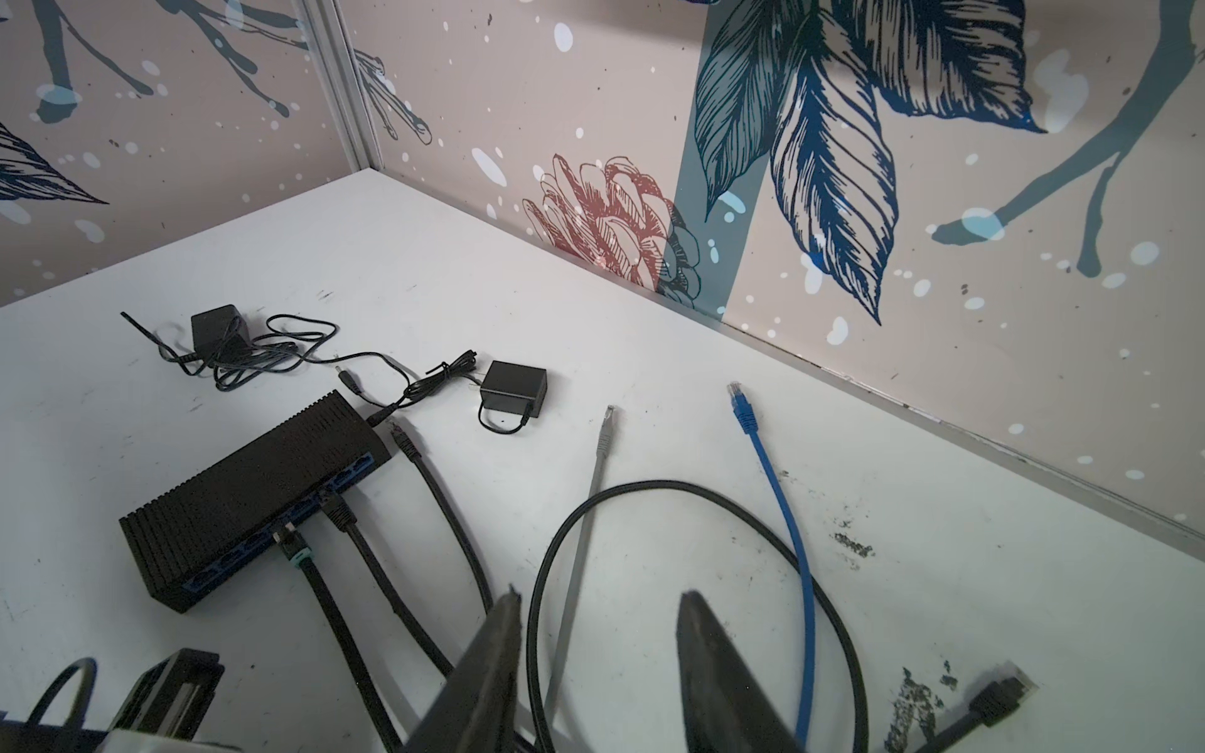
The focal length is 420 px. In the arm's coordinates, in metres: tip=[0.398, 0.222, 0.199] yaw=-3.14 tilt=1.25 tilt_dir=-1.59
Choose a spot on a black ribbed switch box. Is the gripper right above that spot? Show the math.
Black ribbed switch box: at (255, 495)
Spot straight below the gripper: (569, 733)
Offset right in the picture ≈ -0.215 m
Offset up in the picture ≈ 0.114 m
Picture right, in the arm's axes = (cos(yaw), sin(yaw)) = (cos(-3.14), sin(-3.14)) = (-1.000, -0.002)
Picture up, in the arm's axes = (-sin(yaw), cos(yaw)) = (0.002, -1.000)
Move = offset right × picture right + offset up × picture up = -0.215 × (-1.000, -0.002) + 0.114 × (0.002, -1.000) = (0.215, -0.114) m
New position = tip + move = (0.398, 0.222) + (0.215, -0.114) = (0.613, 0.108) m
Distance to move = √(0.215² + (-0.114)²) = 0.243 m
Lined up (within 0.02 m)? 0.243 ≥ 0.02, so no
